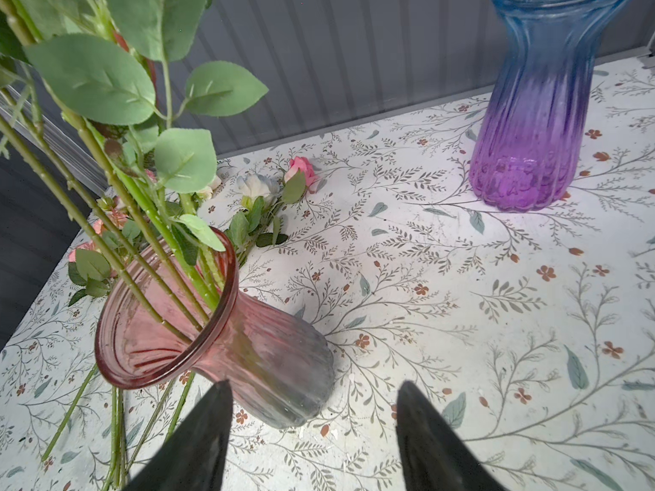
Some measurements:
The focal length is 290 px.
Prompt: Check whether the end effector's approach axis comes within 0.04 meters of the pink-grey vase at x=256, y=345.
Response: No

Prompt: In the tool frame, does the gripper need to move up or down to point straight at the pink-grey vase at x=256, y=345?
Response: To aim directly at the pink-grey vase at x=256, y=345, the end effector must shift, in its own frame, down.

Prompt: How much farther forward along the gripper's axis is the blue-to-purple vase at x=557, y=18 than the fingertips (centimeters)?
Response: Close to 18.5 centimeters.

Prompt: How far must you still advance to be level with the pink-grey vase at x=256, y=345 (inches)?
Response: Approx. 3.5 inches.

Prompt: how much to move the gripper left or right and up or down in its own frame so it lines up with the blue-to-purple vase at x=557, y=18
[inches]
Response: It's 7.0 inches right and 4.9 inches up in the gripper's frame.

